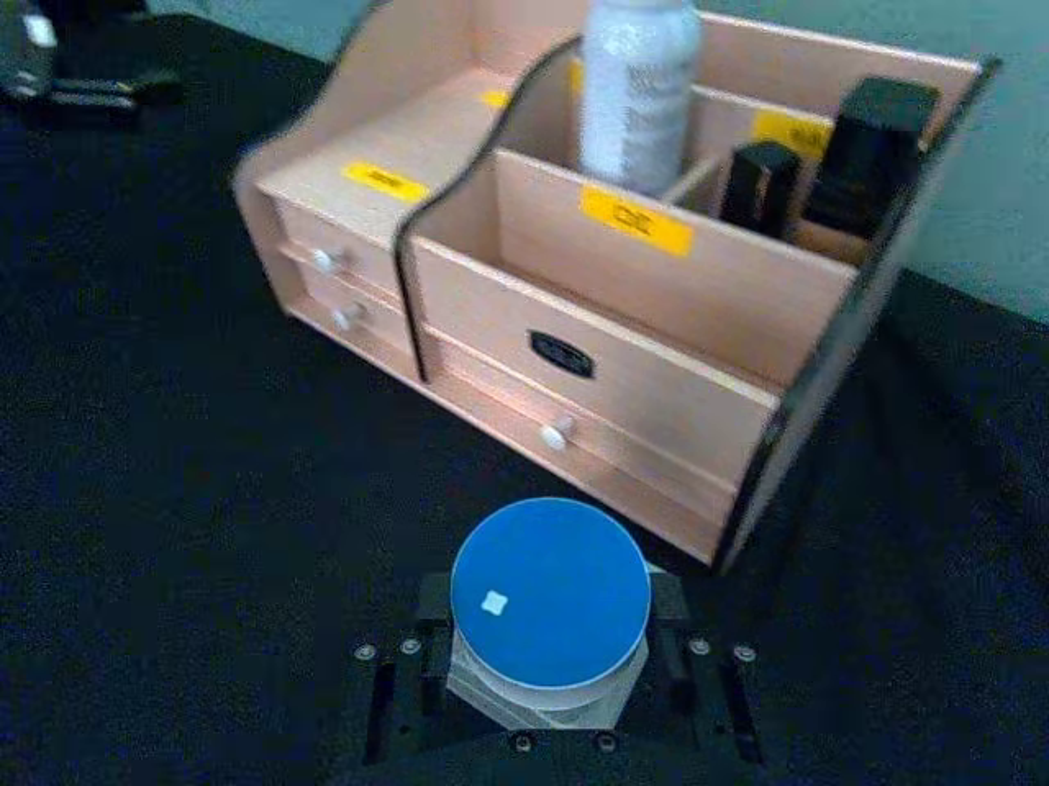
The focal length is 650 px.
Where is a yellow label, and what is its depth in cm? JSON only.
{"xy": [613, 212], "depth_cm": 26.3}
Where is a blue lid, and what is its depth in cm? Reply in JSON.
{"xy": [551, 593], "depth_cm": 14.8}
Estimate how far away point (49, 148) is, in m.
0.537
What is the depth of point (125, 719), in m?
0.232
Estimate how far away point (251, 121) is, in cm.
55.7
